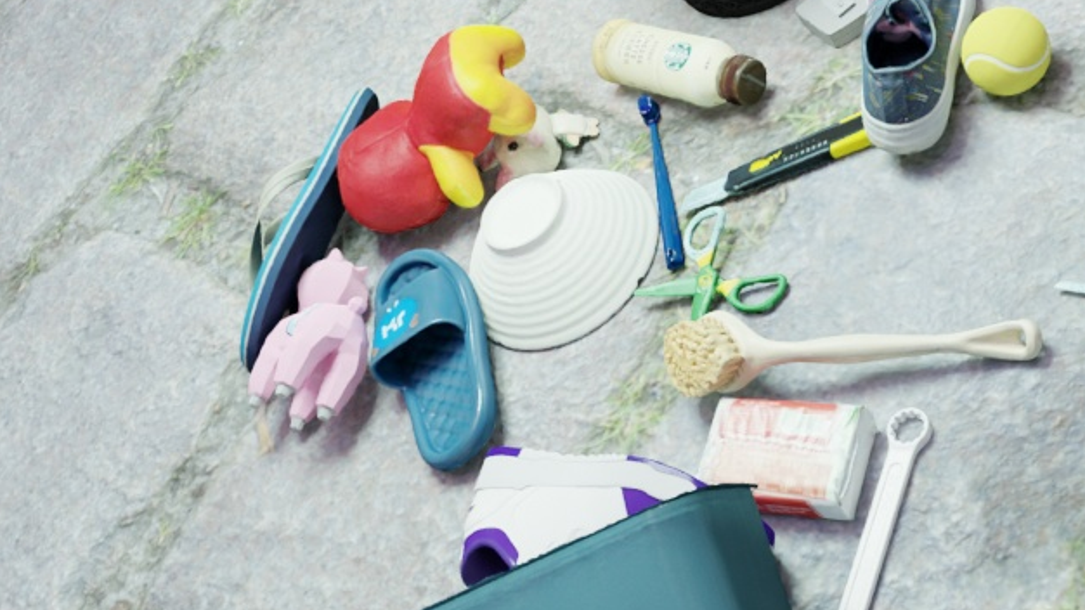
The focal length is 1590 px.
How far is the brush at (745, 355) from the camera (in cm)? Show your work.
Opposite edges: (663, 358), (1034, 322)
True size across the view ~ 25.7 cm
Apparent size = sqrt((1034 - 663)**2 + (358 - 322)**2) = 373 px
Distance = focal length * true size / apparent size = 1590 * 25.7 / 373 = 109.6 cm
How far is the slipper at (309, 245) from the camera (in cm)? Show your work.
Opposite edges: (378, 100), (239, 346)
True size across the view ~ 25.0 cm
Apparent size = sqrt((378 - 239)**2 + (346 - 100)**2) = 283 px
Distance = focal length * true size / apparent size = 1590 * 25.0 / 283 = 140.5 cm
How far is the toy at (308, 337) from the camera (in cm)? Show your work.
Opposite edges: (365, 271), (262, 449)
True size across the view ~ 17.1 cm
Apparent size = sqrt((365 - 262)**2 + (449 - 271)**2) = 206 px
Distance = focal length * true size / apparent size = 1590 * 17.1 / 206 = 132.0 cm
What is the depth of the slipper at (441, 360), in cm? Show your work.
Opposite edges: (411, 250), (450, 472)
True size across the view ~ 17.9 cm
Apparent size = sqrt((450 - 411)**2 + (472 - 250)**2) = 225 px
Distance = focal length * true size / apparent size = 1590 * 17.9 / 225 = 126.5 cm
